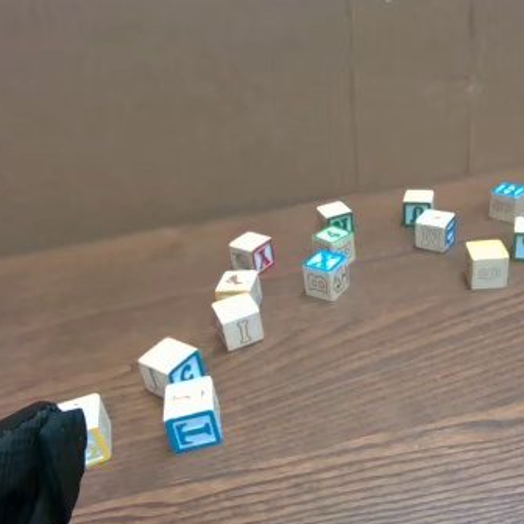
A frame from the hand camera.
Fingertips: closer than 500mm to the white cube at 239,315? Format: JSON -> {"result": true}
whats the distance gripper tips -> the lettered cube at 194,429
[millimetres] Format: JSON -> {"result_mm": 233}
